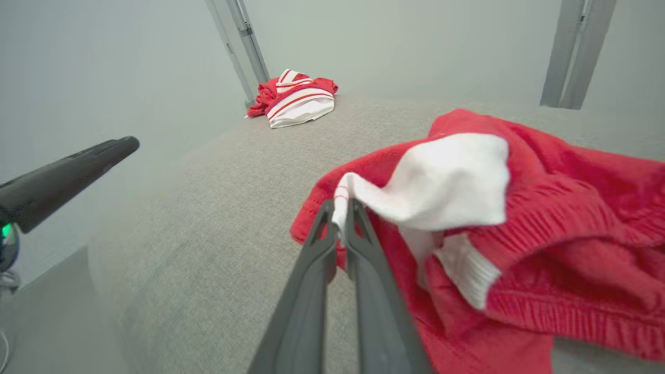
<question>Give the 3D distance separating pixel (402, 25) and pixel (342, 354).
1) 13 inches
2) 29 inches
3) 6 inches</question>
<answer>2</answer>
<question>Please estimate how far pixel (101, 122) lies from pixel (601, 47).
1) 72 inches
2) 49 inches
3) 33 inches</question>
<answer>2</answer>
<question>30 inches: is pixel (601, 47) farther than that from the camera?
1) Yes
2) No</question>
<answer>2</answer>
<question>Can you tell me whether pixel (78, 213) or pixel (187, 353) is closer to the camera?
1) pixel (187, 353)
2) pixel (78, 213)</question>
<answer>1</answer>
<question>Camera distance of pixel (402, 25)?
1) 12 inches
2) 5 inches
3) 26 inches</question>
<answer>3</answer>
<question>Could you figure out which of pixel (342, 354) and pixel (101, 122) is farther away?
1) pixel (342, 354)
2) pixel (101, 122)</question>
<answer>2</answer>
